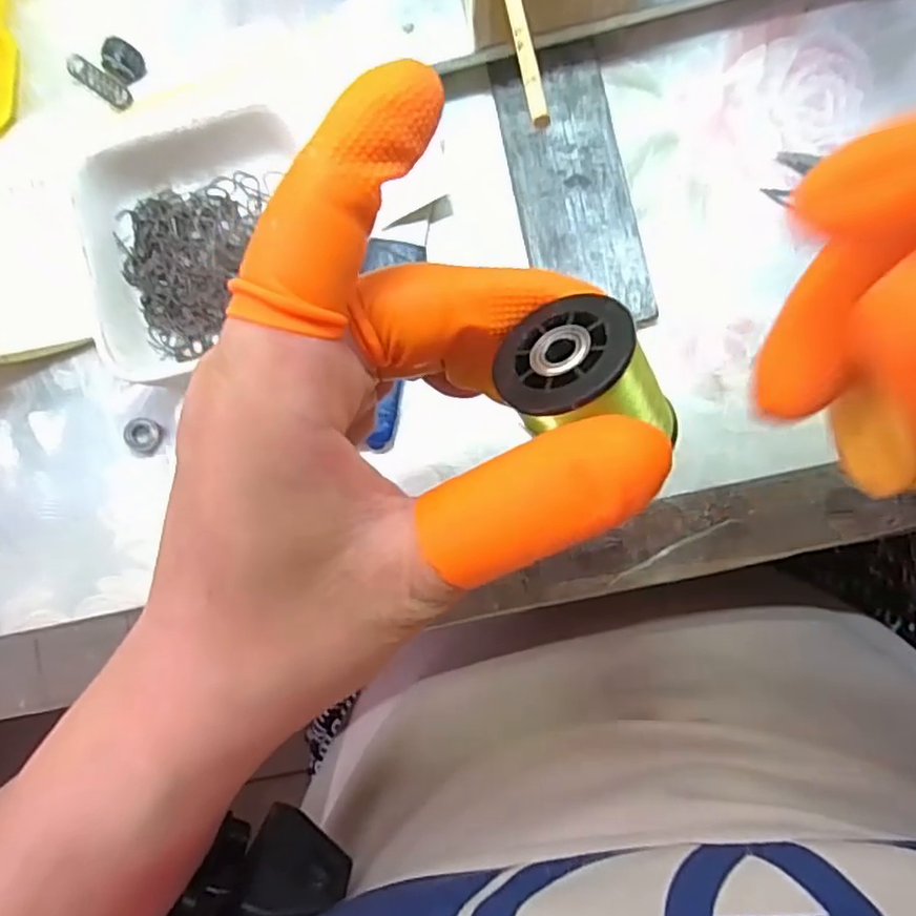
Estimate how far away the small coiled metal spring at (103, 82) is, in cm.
25.4
